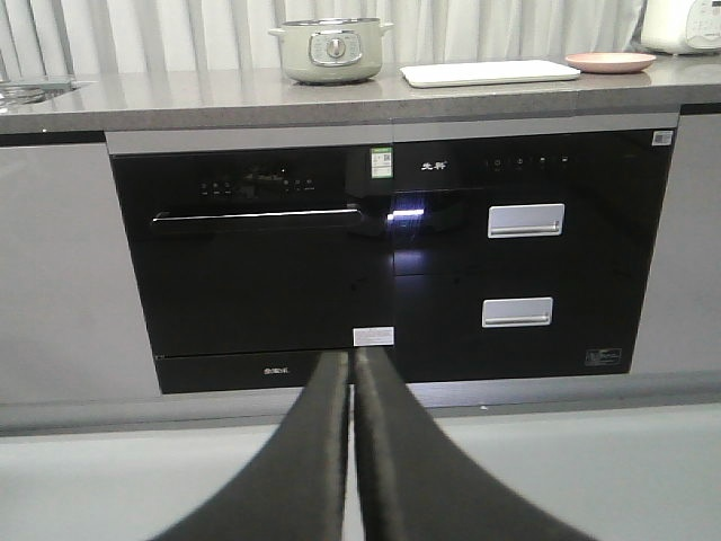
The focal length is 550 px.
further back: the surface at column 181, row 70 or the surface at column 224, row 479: The surface at column 181, row 70.
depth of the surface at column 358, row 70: 128 cm.
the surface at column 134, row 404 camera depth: 142 cm.
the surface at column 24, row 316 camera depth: 129 cm.
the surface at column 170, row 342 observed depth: 133 cm.
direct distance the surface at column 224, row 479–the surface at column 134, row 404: 32 cm.
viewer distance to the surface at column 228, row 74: 154 cm.
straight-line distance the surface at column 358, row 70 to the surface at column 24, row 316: 95 cm.
